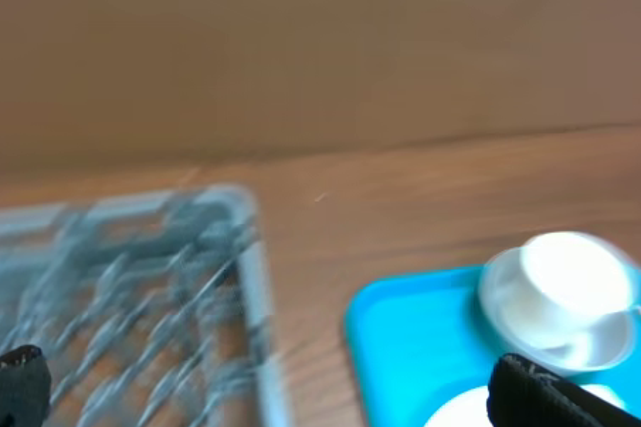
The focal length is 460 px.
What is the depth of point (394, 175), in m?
0.575
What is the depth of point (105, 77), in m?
0.496
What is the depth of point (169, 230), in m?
0.436
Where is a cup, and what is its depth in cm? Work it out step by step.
Pixel: (570, 285)
Edges: (536, 237), (586, 328)
Apparent size = √((586 − 536)² + (328 − 237)²) = 104 px
Real size ≈ 7.8 cm
Distance = focal length × real size / apparent size = 460 × 7.8 / 104 = 34.5 cm
